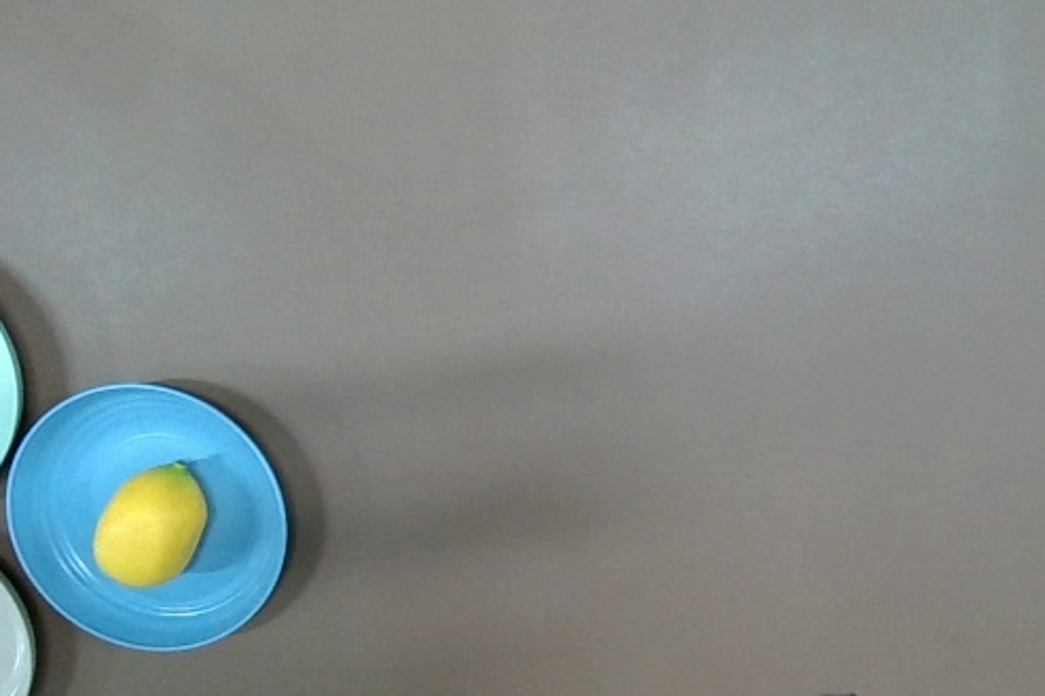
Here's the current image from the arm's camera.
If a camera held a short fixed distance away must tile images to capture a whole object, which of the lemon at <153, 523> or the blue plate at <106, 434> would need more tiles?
The blue plate
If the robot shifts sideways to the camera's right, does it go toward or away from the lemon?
Away from
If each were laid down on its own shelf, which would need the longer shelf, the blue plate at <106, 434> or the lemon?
The blue plate
